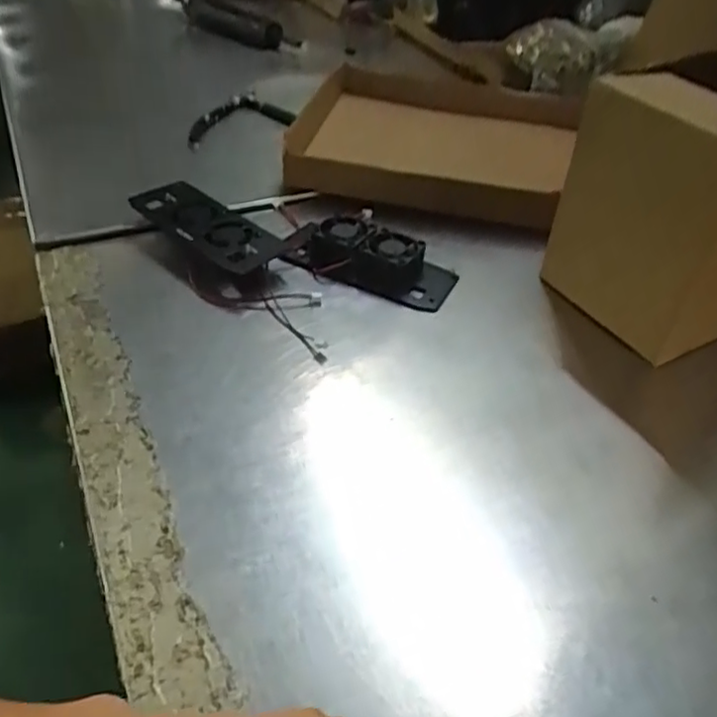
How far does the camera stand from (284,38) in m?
0.949

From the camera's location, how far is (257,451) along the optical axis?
370 millimetres

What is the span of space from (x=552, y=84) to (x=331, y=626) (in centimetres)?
71.7

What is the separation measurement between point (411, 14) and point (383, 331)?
732 millimetres

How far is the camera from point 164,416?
387 millimetres

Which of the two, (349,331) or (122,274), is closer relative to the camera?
(349,331)

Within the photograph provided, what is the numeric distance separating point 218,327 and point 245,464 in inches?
4.95

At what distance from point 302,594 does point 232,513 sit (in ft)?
0.190

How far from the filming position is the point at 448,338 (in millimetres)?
450

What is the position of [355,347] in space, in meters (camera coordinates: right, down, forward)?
(-0.002, -0.008, 0.442)

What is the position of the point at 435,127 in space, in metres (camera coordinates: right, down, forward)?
(0.078, -0.235, 0.673)

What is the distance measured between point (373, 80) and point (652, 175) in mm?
439

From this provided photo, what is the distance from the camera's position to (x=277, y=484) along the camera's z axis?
0.354 metres

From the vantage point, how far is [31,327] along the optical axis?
1489 millimetres

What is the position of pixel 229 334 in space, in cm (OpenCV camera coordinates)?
(-8.8, -1.6, 44.9)

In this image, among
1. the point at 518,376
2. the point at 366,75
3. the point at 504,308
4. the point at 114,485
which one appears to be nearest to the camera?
the point at 114,485

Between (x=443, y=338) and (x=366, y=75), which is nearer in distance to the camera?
(x=443, y=338)

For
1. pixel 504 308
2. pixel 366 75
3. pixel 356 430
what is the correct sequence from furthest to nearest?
pixel 366 75 → pixel 504 308 → pixel 356 430

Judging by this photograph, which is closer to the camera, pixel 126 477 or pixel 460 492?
pixel 126 477

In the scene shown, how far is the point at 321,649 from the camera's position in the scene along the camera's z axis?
0.942 feet

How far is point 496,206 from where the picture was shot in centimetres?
55.9

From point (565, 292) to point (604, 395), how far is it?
0.083 meters

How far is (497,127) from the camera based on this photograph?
26.42 inches
